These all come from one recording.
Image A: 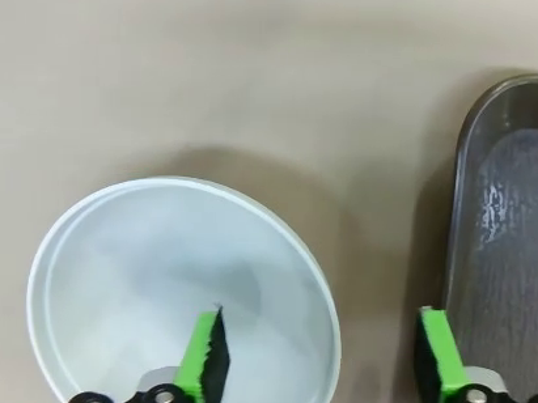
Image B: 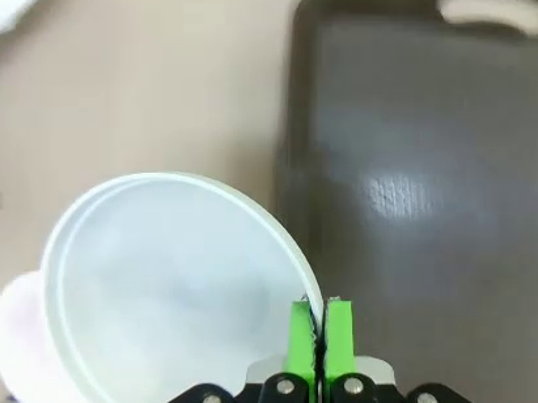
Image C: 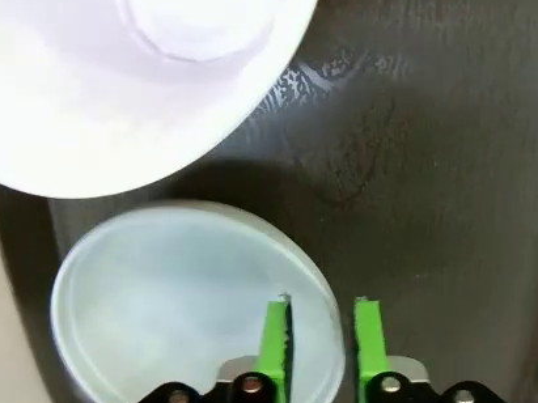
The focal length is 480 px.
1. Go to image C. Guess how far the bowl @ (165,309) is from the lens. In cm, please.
I'd estimate 19.0 centimeters.
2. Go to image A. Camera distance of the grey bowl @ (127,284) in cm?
Maybe 18.8 centimeters.
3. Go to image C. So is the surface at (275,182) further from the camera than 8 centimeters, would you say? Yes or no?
Yes.
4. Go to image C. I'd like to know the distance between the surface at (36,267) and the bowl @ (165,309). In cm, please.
Best guess: 7.8 centimeters.
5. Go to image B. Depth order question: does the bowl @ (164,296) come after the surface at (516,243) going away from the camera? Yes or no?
No.
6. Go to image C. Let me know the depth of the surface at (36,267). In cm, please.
It's about 21.6 centimeters away.
